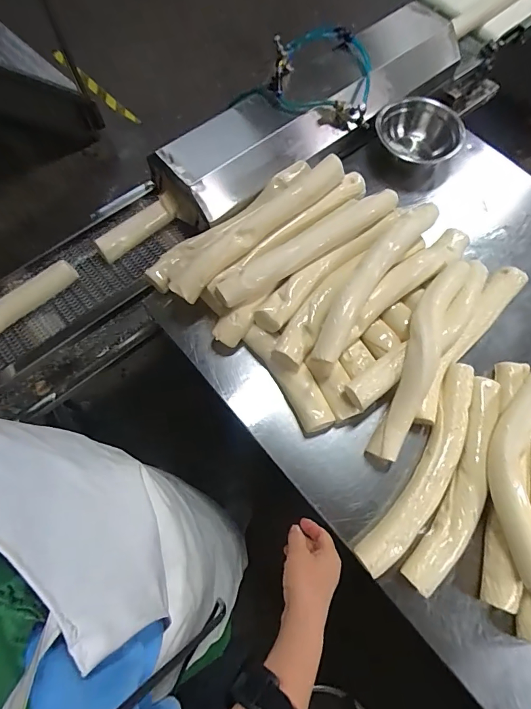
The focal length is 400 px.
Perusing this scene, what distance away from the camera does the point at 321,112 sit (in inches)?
29.56

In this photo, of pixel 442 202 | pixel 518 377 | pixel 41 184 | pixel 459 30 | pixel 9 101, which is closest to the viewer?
pixel 518 377

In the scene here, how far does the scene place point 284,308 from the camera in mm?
646

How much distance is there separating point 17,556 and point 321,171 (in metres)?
0.690

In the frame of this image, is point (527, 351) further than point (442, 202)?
No

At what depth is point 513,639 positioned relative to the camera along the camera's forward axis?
567 millimetres

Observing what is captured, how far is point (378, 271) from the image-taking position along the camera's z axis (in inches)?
25.34

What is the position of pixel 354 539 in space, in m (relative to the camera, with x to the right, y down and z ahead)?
(0.134, 0.279, 0.597)

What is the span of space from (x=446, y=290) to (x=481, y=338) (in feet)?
0.384

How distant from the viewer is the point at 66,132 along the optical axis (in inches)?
55.68

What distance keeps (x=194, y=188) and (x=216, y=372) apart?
0.319 metres

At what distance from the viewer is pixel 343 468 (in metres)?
0.623

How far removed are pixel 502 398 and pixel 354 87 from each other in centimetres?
63.8

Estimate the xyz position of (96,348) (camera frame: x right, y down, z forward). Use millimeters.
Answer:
(-358, -14, 840)

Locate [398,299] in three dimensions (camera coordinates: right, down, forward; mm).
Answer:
(231, -94, 687)

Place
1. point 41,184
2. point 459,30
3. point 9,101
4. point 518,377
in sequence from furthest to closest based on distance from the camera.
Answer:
point 41,184 → point 9,101 → point 459,30 → point 518,377

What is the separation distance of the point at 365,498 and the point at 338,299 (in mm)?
313

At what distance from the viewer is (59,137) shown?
1.425 m

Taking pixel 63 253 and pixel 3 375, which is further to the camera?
pixel 63 253

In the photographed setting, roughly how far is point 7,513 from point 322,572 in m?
0.362

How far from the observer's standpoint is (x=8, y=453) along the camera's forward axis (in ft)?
0.928

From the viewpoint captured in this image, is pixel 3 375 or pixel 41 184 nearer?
pixel 3 375

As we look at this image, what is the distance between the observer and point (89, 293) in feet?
2.387
